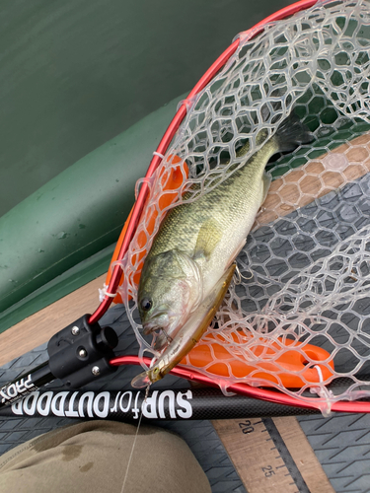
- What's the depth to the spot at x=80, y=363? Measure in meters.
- 0.393 m.
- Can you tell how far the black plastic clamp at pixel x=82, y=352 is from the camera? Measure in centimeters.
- 39.0 cm.
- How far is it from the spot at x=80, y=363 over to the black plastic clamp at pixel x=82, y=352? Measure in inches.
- 0.5 in.
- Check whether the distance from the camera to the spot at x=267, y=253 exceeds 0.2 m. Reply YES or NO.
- YES.
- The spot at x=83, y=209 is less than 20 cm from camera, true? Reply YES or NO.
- NO.
